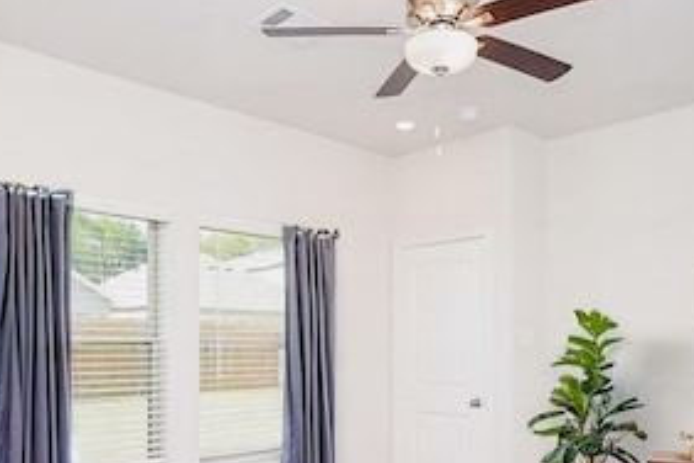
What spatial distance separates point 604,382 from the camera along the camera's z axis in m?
4.29

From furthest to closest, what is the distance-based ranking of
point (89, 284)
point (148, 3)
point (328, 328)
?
point (328, 328) → point (89, 284) → point (148, 3)

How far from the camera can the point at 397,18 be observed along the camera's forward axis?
3446mm

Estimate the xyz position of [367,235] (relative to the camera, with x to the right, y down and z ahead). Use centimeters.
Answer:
(16, 6, 542)

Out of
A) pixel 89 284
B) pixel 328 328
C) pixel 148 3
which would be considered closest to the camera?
pixel 148 3

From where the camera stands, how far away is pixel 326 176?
5.21m

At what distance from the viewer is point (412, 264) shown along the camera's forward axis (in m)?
5.42

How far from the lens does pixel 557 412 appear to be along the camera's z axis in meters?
4.39

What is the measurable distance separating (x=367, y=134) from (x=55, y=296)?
7.87 ft

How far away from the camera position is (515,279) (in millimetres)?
4810

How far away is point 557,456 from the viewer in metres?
4.22

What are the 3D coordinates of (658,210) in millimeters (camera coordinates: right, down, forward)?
(1986, -109, 4600)

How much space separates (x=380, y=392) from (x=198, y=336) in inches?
63.5

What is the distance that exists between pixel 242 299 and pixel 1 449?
1746 millimetres

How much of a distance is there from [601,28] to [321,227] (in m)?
2.30

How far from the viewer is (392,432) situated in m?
5.32

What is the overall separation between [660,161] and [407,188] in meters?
1.79

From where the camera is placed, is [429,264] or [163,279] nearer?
[163,279]

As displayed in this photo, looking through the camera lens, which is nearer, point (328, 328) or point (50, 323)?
point (50, 323)

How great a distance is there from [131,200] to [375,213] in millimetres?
1972

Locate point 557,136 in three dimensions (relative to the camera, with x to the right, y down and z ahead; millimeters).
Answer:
(1474, -629, 5145)

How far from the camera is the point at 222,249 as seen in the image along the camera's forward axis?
460 centimetres

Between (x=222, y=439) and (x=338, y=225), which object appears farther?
(x=338, y=225)
